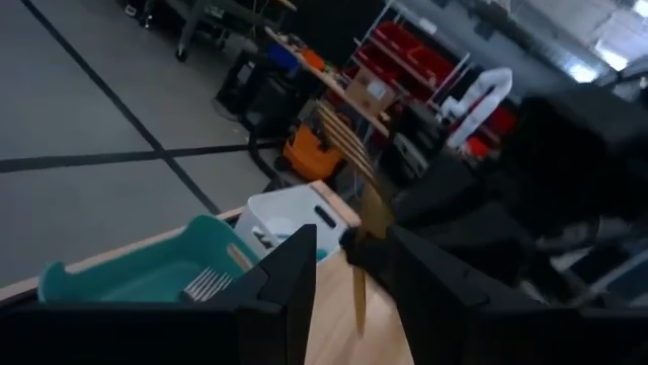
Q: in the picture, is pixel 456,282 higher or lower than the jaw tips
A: Lower.
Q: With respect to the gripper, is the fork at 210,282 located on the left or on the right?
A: Left.
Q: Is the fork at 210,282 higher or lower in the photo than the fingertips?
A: Lower.
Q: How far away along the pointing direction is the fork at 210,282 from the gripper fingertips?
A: 25.1 centimetres.
